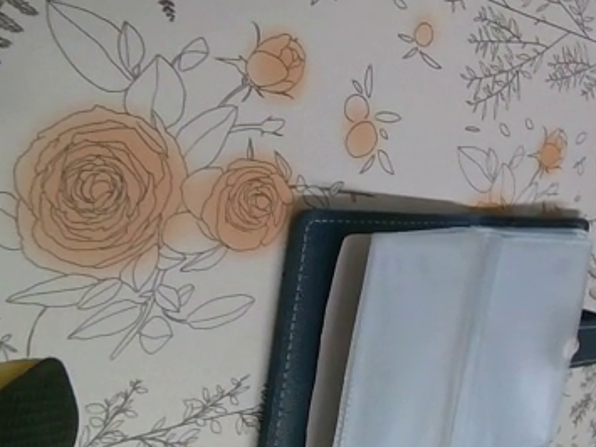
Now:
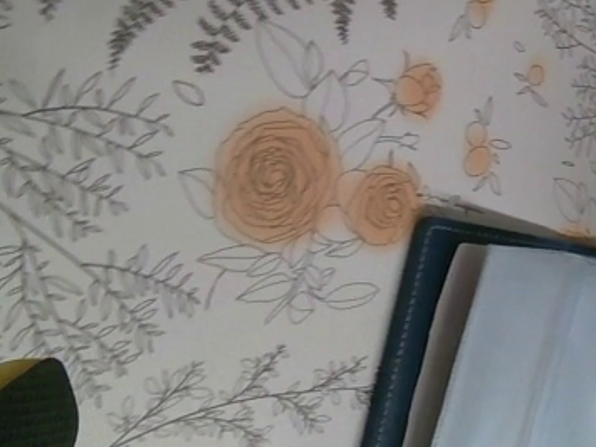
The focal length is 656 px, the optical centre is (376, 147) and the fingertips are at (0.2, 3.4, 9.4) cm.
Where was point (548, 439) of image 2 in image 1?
[474, 426]
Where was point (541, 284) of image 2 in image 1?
[447, 268]
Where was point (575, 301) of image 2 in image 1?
[491, 279]
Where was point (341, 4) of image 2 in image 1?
out of view
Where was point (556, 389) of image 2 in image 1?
[478, 374]
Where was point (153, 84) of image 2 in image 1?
out of view
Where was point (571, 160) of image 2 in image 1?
[476, 125]
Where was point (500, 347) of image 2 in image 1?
[405, 343]
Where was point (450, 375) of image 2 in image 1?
[343, 385]
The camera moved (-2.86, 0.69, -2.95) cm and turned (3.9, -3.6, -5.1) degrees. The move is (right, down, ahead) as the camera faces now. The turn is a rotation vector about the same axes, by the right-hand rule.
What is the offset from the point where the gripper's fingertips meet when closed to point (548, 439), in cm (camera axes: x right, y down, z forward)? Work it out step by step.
Match in image 1: (474, 426)
Lens distortion: small
Without the rotation = (474, 426) rotated by (-3.9, 3.6, 5.1) degrees = (492, 494)
Shift in x = 492 - 548 = -56 px
Pixels from centre = 492 - 376 = 116 px
Depth = (focal length × move right - pixels from centre × move ahead) / shift = (656 × (-2.86) - 116 × (-2.95)) / (-56) = (-1876.16 - (-342.2)) / (-56) = -1533.96 / (-56) = 27.4 cm
Right of the camera = (x - centre x) × depth / focal length = (548 - 376) × 27.4 / 656 = 7.2 cm
Down from the camera = (y - centre y) × depth / focal length = (439 - 147) × 27.4 / 656 = 12.2 cm
Offset = (right, down, depth) - fingertips = (7.2, 12.2, 27.4) - (0.2, 3.4, 9.4) = (7.0, 8.8, 18.0) cm
Is that point where the fingertips would close? no
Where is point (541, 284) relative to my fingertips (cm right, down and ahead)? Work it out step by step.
Match in image 1: (447, 268)
Lens distortion: small
Without the rotation = (447, 268) rotated by (-3.9, 3.6, 5.1) degrees = (477, 324)
Shift in x = 477 - 541 = -64 px
Pixels from centre = 477 - 376 = 101 px
Depth = (focal length × move right - pixels from centre × move ahead) / shift = (656 × (-2.86) - 101 × (-2.95)) / (-64) = (-1876.16 - (-297.95)) / (-64) = -1578.21 / (-64) = 24.7 cm
Right of the camera = (x - centre x) × depth / focal length = (541 - 376) × 24.7 / 656 = 6.2 cm
Down from the camera = (y - centre y) × depth / focal length = (284 - 147) × 24.7 / 656 = 5.2 cm
Offset = (right, down, depth) - fingertips = (6.2, 5.2, 24.7) - (0.2, 3.4, 9.4) = (6.0, 1.8, 15.3) cm
Is that point where the fingertips would close? no
